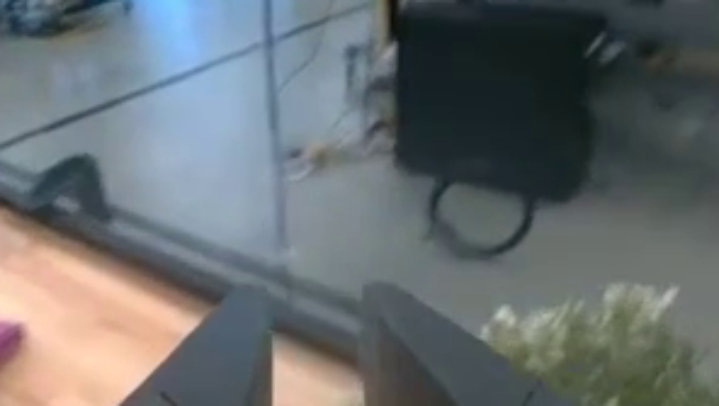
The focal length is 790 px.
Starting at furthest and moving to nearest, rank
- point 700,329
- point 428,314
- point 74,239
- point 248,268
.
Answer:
point 248,268 > point 700,329 > point 74,239 > point 428,314

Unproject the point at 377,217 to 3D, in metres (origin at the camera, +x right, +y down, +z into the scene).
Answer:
(0.048, 0.044, 2.509)

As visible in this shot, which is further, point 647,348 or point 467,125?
point 467,125

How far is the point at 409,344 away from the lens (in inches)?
3.45

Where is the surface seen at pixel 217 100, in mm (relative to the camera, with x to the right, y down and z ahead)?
(-637, -454, 3437)

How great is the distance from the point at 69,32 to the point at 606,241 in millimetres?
3344

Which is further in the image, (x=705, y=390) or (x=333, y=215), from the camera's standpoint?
(x=333, y=215)

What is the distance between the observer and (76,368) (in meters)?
0.56

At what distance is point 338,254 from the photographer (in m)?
2.32

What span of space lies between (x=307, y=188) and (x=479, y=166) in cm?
57.4

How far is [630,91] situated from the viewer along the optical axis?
2.88 metres

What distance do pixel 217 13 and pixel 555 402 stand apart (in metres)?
4.83

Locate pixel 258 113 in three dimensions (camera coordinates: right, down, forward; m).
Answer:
(-0.431, -0.379, 3.283)

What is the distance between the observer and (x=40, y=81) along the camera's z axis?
12.148 feet

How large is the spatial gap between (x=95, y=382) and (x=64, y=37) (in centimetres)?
421.8

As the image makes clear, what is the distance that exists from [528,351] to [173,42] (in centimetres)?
421.1

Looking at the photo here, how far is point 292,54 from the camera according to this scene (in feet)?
12.74

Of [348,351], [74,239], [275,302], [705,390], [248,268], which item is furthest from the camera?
[248,268]

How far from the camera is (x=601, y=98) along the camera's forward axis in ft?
8.97

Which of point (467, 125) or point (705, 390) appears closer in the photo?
point (705, 390)

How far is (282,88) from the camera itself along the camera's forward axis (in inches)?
137.49

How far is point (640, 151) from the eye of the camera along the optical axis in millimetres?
2929

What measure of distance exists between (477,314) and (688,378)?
184.2 cm
